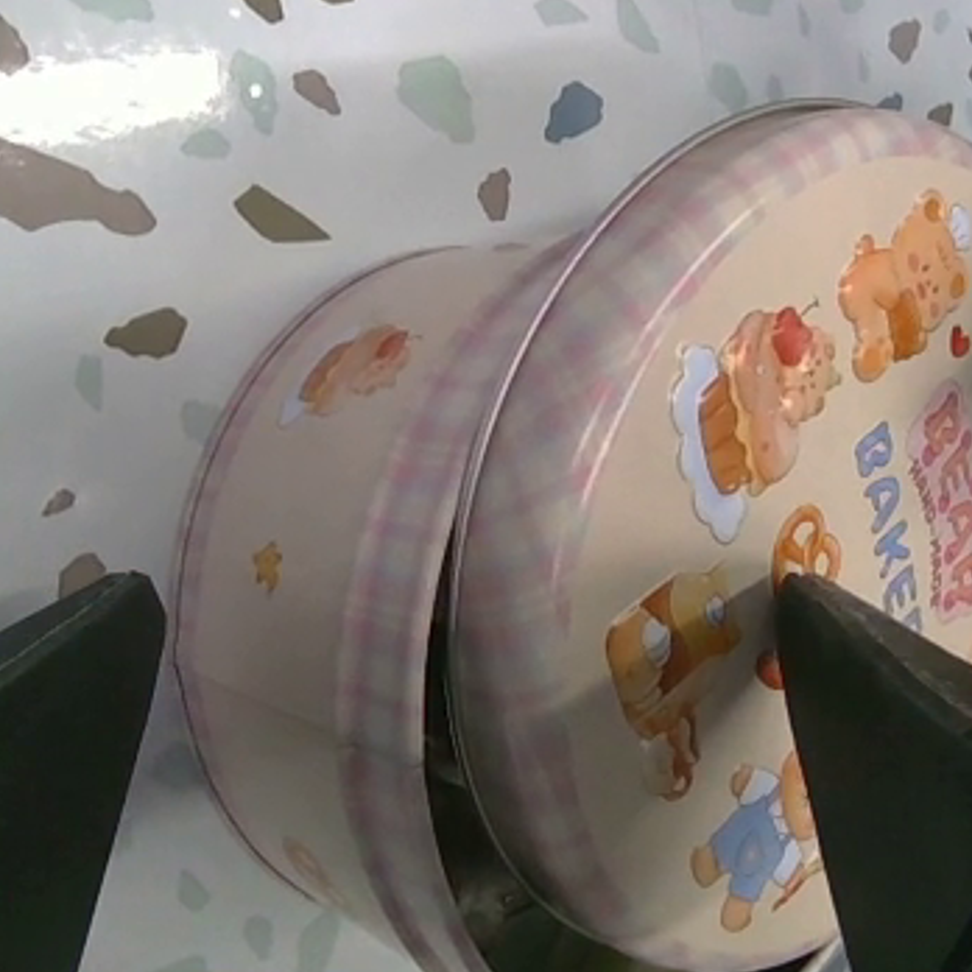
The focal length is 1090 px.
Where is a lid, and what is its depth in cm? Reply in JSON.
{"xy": [800, 361], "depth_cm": 14.4}
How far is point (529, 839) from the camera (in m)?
0.133
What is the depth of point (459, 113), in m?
0.215
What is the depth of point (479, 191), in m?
0.219
